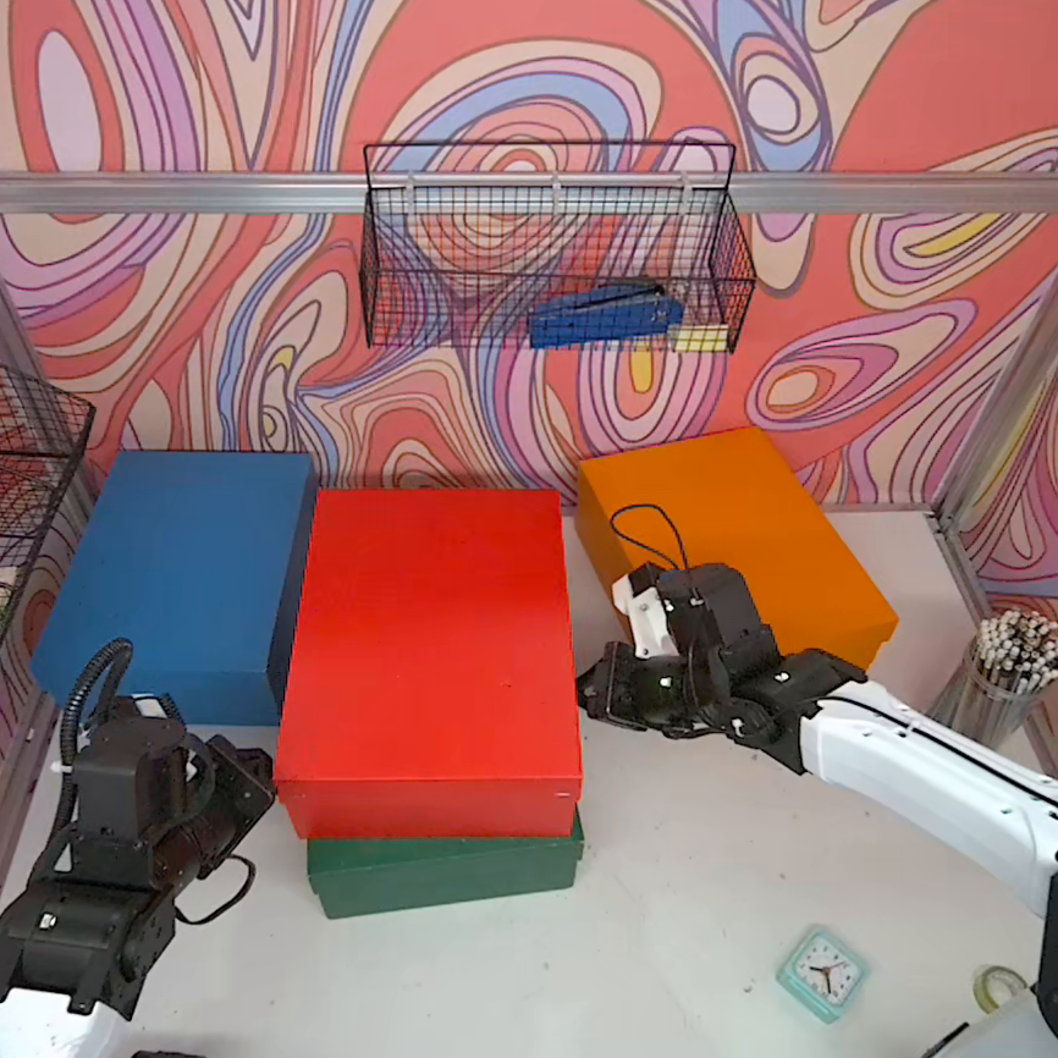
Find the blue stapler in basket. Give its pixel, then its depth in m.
(646, 306), 0.872 m
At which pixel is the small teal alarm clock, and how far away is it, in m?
(817, 971), 0.825 m
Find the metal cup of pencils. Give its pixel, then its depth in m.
(1017, 654), 0.855 m
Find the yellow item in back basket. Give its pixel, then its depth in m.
(689, 337), 0.856 m
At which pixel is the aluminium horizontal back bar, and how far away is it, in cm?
(1050, 196), 91.7 cm
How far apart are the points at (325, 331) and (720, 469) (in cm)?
51.3
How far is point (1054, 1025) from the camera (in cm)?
48.8
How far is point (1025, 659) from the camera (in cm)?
84.9
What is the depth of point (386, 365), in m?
1.104
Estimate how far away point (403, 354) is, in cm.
109.1
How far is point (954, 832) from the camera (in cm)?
52.3
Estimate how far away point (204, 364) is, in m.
1.091
